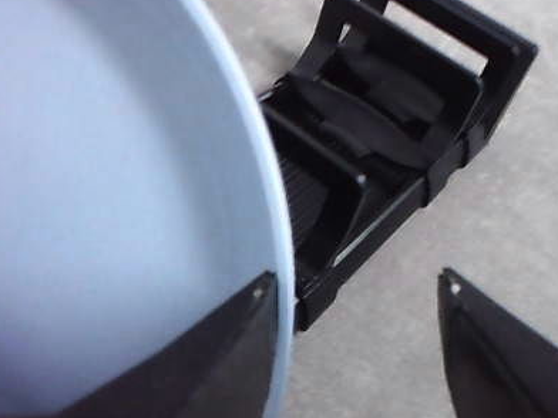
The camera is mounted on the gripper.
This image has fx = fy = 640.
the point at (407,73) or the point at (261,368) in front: the point at (261,368)
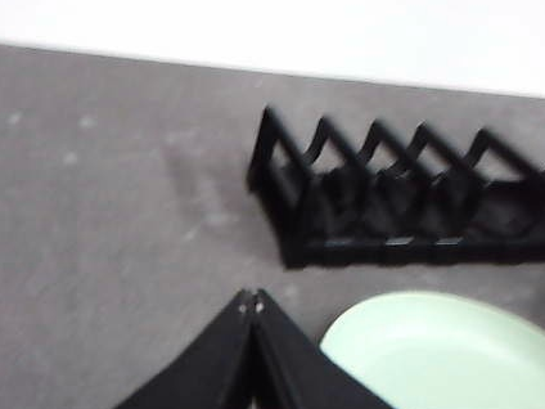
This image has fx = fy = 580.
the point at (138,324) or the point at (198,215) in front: the point at (138,324)
